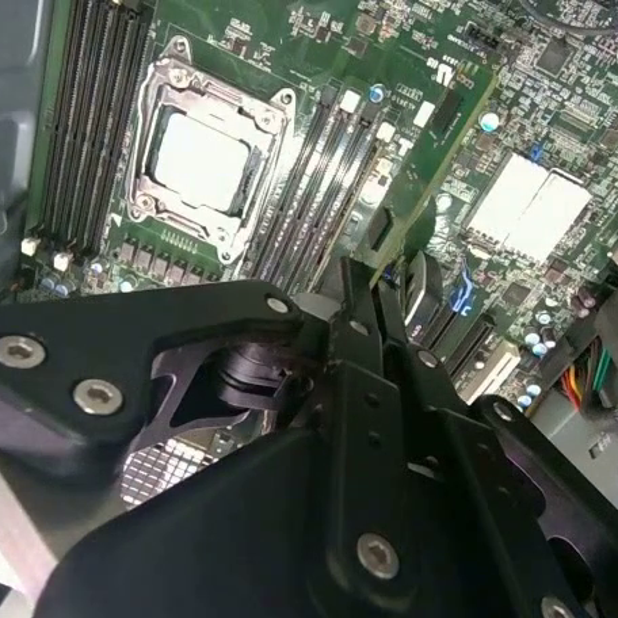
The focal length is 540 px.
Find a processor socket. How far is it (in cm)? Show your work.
Position in the image: (209, 142)
Endpoints: (138, 119), (273, 184)
Size in the image = √((273 - 138)² + (184 - 119)²) = 150 px
Actual size ≈ 7.6 cm
Depth = focal length · actual size / size in the image = 540 · 7.6 / 150 = 27.4 cm
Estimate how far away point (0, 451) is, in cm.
6.7
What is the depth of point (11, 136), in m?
0.276
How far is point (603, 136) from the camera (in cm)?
24.6
